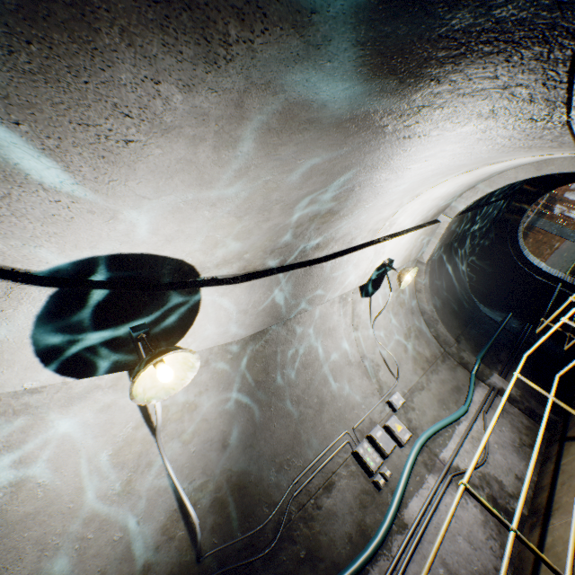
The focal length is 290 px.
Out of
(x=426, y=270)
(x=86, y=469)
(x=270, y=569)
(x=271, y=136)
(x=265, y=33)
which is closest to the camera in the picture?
(x=265, y=33)

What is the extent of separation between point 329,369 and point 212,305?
9.29 feet

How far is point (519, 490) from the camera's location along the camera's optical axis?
181 inches

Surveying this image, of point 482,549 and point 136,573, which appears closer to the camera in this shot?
point 136,573

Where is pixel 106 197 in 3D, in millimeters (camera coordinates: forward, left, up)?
(1401, 882, 440)

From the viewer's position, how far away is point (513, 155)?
7.63 ft

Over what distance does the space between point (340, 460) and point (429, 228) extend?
4.47m

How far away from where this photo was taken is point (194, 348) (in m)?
2.80

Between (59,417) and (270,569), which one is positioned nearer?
(59,417)

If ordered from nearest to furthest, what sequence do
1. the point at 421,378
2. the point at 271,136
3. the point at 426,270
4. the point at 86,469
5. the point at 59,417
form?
1. the point at 271,136
2. the point at 59,417
3. the point at 86,469
4. the point at 421,378
5. the point at 426,270

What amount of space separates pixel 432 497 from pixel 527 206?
10.8m

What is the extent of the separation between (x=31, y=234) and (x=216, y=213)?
3.08ft

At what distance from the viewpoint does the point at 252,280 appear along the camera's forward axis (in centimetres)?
282

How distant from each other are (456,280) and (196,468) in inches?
328

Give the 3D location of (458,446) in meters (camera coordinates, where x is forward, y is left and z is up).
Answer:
(4.85, -2.89, -2.69)

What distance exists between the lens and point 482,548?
3.86 m

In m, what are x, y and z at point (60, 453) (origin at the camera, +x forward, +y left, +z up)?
(2.21, 1.74, -1.27)

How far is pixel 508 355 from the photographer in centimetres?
706

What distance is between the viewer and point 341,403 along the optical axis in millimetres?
4734

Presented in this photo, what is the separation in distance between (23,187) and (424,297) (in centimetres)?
700

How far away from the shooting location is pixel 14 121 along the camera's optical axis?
39.5 inches

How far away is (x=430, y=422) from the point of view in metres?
5.18
